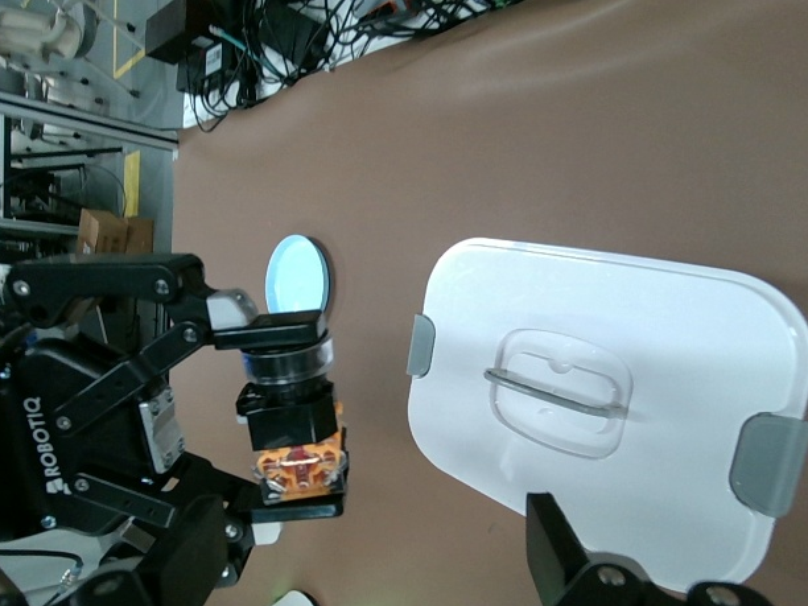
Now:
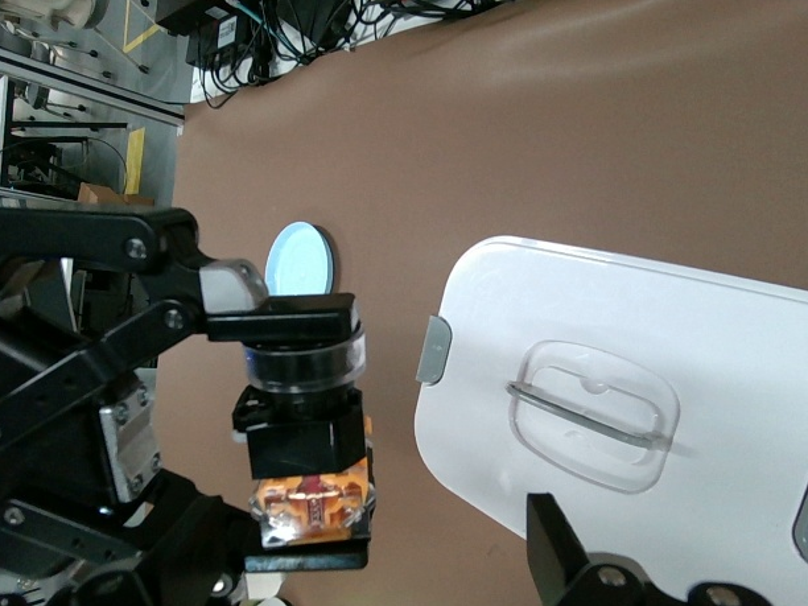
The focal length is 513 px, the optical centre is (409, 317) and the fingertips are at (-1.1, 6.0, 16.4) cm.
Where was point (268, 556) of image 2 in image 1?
[268, 509]
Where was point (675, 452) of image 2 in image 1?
[631, 419]
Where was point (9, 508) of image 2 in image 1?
[78, 479]
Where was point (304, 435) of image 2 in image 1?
[289, 416]
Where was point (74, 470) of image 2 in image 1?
[123, 450]
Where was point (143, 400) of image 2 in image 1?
[169, 398]
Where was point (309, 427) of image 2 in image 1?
[293, 409]
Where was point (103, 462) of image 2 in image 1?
[143, 443]
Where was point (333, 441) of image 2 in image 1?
[311, 420]
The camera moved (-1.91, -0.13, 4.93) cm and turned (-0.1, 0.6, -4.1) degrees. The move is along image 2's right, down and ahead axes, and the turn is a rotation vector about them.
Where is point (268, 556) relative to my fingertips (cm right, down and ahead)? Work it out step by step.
Same point in image 1: (268, 509)
Lens distortion: small
With the camera's turn undone = (268, 509) rotated by (0.1, -0.6, 4.1) degrees = (249, 498)
Parallax in y = 498 - 556 = -58 px
Pixels from centre = 498 - 317 = 181 px
Depth = (focal length * move down - pixels from centre * move ahead) / parallax = (513 * (-0.13) - 181 * 4.93) / (-58) = (-66.69 - 892.33) / (-58) = -959.02 / (-58) = 16.5 cm
Right of the camera = (x - centre x) * depth / focal length = (268 - 409) * 16.5 / 513 = -4.5 cm
Down from the camera = (y - centre y) * depth / focal length = (556 - 317) * 16.5 / 513 = 7.7 cm
Offset = (right, down, depth) - fingertips = (-4.5, 7.7, 16.5) - (-1.1, 6.0, 16.4) = (-3.4, 1.7, 0.1) cm
If I closed now, would that point be between the fingertips? maybe
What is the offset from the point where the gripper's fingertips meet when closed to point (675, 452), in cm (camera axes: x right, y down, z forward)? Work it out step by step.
Same point in image 1: (631, 419)
Lens distortion: small
With the camera's turn undone = (631, 419) rotated by (0.1, -0.6, 4.1) degrees = (617, 433)
Parallax in x = 617 - 675 = -58 px
Pixels from centre = 617 - 409 = 208 px
Depth = (focal length * move right - pixels from centre * move ahead) / parallax = (513 * (-1.91) - 208 * 4.93) / (-58) = (-979.83 - 1025.44) / (-58) = -2005.27 / (-58) = 34.6 cm
Right of the camera ~ 18.1 cm
Down from the camera ~ 9.2 cm
Offset = (right, down, depth) - fingertips = (18.1, 9.2, 34.6) - (-1.1, 6.0, 16.4) = (19.2, 3.2, 18.2) cm
If I closed now, would that point be between the fingertips? no
